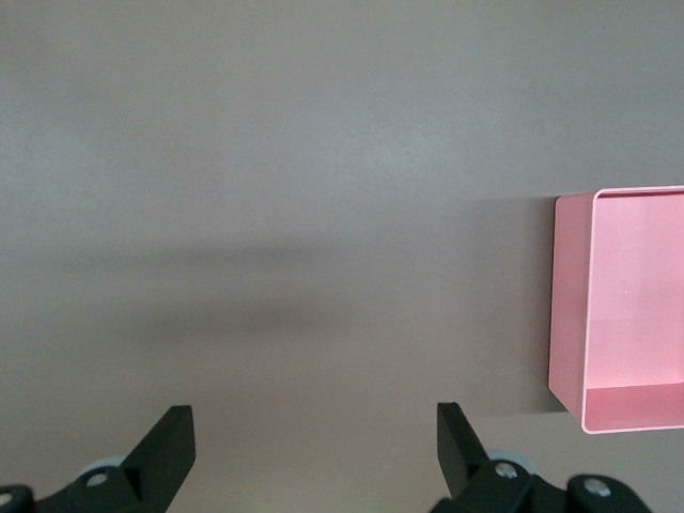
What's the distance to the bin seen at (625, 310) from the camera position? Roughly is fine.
That's 62 centimetres.
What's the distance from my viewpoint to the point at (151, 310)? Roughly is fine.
59 centimetres.
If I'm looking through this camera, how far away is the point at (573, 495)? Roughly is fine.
About 9 centimetres.
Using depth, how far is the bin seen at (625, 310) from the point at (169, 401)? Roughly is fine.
Straight line: 70 centimetres.
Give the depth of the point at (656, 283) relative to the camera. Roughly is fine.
Estimated at 62 centimetres.
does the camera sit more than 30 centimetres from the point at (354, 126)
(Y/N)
Y.
